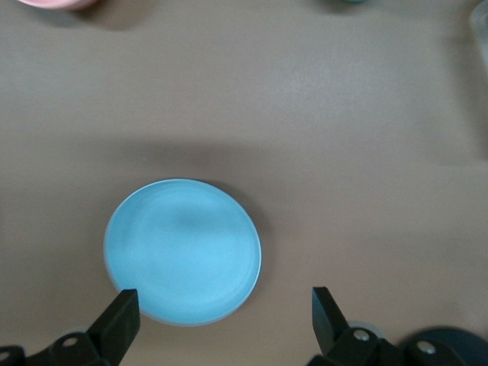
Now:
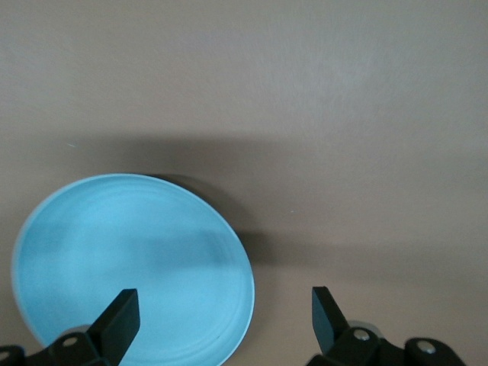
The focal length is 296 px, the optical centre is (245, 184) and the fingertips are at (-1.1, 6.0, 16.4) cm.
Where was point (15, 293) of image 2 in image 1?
[106, 263]
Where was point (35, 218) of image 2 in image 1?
[116, 214]
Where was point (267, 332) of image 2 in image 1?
[269, 285]
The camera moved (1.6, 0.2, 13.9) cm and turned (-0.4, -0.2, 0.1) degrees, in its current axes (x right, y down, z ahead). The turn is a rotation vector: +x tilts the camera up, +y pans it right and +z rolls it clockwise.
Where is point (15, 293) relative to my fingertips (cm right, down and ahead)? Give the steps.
Match in image 1: (106, 263)
Lens distortion: small
With the camera's turn undone = (106, 263) rotated by (0.4, 0.2, -0.1) degrees = (108, 261)
Disparity in x = 108 - 15 = 93 px
Pixels from centre = 108 - 245 = -137 px
Depth = (focal length * move right - pixels from centre * move ahead) / disparity = (296 * 1.6 - (-137) * 13.9) / 93 = (473.6 - (-1904.3)) / 93 = 2377.9 / 93 = 25.6 cm
Right of the camera: about -20.2 cm
Down from the camera: about 9.6 cm
From the fingertips = (right, down, depth) - fingertips = (-20.2, 9.6, 25.6) - (-1.1, 6.0, 16.4) = (-19.1, 3.6, 9.2) cm
Between the fingers? no
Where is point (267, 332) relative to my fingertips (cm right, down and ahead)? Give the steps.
Match in image 1: (269, 285)
Lens distortion: small
With the camera's turn undone = (269, 285) rotated by (0.4, 0.2, -0.1) degrees = (270, 283)
Disparity in y = 283 - 332 = -49 px
Pixels from centre = 283 - 184 = 99 px
Depth = (focal length * move down - pixels from centre * move ahead) / disparity = (296 * 0.2 - 99 * 13.9) / (-49) = (59.2 - 1376.1) / (-49) = -1316.9 / (-49) = 26.9 cm
Right of the camera: about 2.0 cm
Down from the camera: about 13.6 cm
From the fingertips = (right, down, depth) - fingertips = (2.0, 13.6, 26.9) - (-1.1, 6.0, 16.4) = (3.1, 7.6, 10.5) cm
Between the fingers? no
